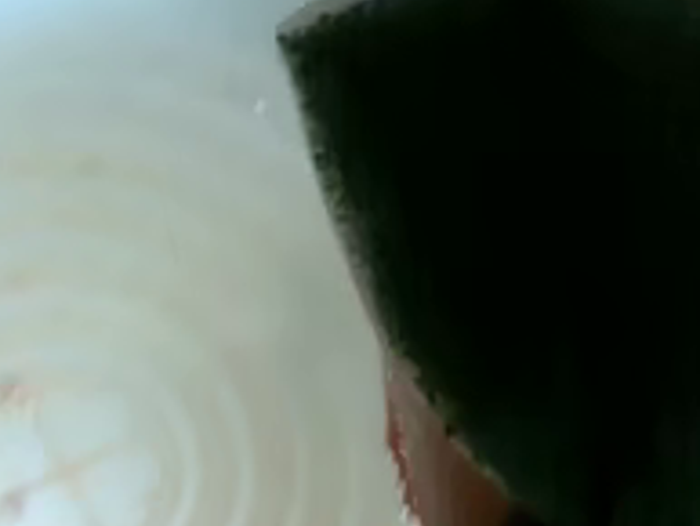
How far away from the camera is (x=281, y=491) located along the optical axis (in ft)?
0.540

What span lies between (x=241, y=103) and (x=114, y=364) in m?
0.037

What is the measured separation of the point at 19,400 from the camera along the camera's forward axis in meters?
0.166

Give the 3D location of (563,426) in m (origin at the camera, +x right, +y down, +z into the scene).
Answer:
(0.014, 0.010, 0.075)

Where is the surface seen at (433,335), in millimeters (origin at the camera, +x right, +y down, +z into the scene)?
(6, 5, 77)

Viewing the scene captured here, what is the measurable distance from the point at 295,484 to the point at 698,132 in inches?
4.13

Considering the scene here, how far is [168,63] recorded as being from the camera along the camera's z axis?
0.506 feet

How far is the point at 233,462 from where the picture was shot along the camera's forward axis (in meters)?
0.165

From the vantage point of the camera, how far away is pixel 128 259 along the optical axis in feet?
0.527

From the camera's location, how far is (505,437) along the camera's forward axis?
0.251 ft

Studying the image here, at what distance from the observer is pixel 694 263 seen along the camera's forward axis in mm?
71

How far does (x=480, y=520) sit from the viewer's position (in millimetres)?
84

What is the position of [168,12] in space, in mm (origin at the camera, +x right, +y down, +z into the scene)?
(-22, -32, 153)

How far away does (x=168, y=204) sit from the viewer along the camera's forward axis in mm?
158

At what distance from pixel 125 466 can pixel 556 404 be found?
0.331ft
